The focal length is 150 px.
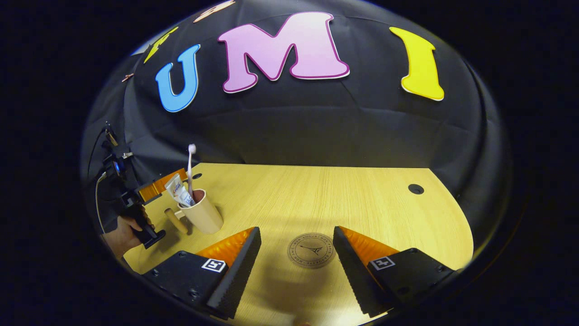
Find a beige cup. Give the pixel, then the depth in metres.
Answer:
(203, 215), 0.247 metres

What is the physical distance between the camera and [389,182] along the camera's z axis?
1.174ft

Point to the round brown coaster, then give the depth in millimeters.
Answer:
(311, 250), 224 millimeters

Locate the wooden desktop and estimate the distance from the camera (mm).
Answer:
(362, 199), 326 mm

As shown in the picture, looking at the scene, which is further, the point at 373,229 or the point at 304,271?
the point at 373,229

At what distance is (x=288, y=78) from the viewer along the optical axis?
0.323 meters

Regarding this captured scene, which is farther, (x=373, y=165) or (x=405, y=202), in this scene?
(x=373, y=165)

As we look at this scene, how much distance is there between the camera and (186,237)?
252 millimetres

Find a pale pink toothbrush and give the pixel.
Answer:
(190, 172)

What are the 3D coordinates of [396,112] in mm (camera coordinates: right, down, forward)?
(300, -174, 303)

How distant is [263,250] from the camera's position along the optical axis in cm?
23.2

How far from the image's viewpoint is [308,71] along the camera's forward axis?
0.982ft

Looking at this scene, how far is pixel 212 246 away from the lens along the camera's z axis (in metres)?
0.097

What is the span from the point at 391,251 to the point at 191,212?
0.317 m

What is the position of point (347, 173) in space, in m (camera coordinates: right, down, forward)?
(0.186, 0.023, 0.448)

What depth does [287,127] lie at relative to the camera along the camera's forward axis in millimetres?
431

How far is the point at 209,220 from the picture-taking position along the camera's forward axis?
0.855ft

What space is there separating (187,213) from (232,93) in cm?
39.9

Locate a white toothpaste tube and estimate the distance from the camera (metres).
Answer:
(179,191), 0.234 metres

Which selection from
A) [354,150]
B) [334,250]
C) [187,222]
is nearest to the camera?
[334,250]

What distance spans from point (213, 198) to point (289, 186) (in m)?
0.246

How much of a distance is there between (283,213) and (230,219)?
13.6 cm
